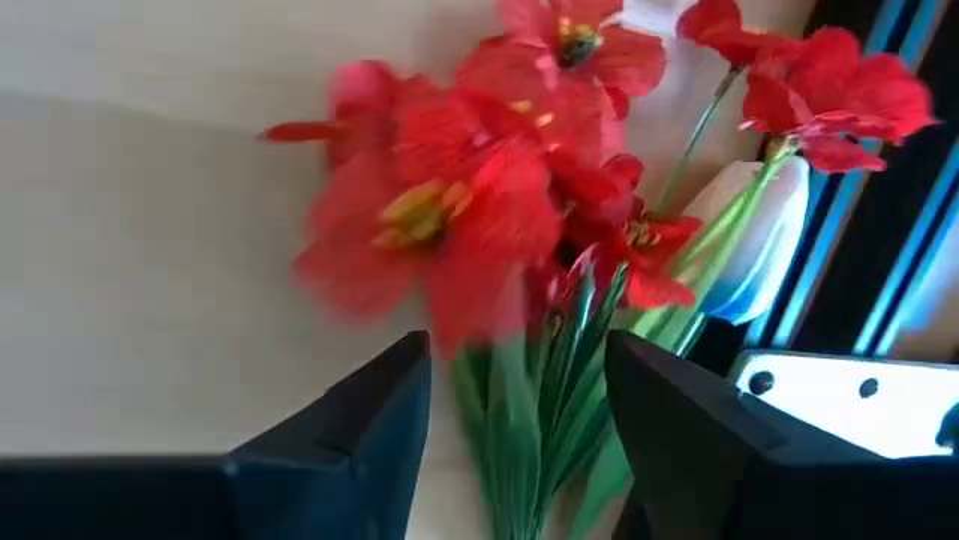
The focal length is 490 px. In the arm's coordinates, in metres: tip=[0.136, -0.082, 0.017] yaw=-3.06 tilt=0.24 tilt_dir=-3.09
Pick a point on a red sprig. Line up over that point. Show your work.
Red sprig: at (480, 195)
Where the gripper would land: (515, 334)
Offset right in the picture ~ -0.011 m
Offset up in the picture ~ 0.036 m
Picture right, in the arm's axes = (cos(yaw), sin(yaw)) = (cos(-3.06), sin(-3.06)) = (-0.997, -0.082)
Picture up, in the arm's axes = (-sin(yaw), cos(yaw)) = (0.082, -0.997)
Move = offset right * picture right + offset up * picture up = -0.011 * (-0.997, -0.082) + 0.036 * (0.082, -0.997) = (0.014, -0.035) m
New position = tip + move = (0.136, -0.082) + (0.014, -0.035) = (0.150, -0.117) m
Distance to move = sqrt(0.014**2 + (-0.035)**2) = 0.038 m
Lined up before moving (within 0.02 m)? 0.038 >= 0.02, so no
